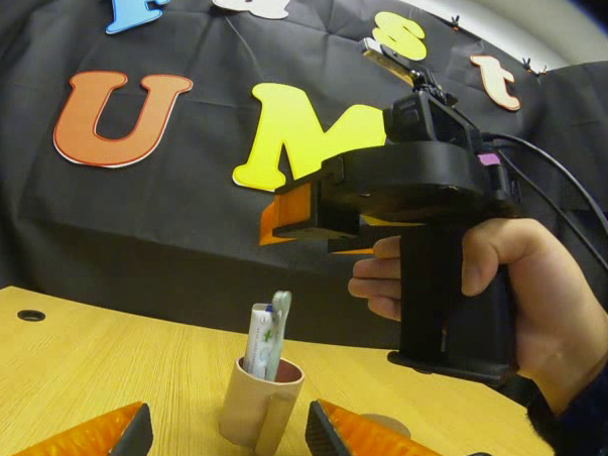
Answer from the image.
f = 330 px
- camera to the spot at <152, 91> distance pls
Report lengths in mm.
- about 592 mm
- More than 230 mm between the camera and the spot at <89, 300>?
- yes
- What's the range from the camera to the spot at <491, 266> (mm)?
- about 132 mm
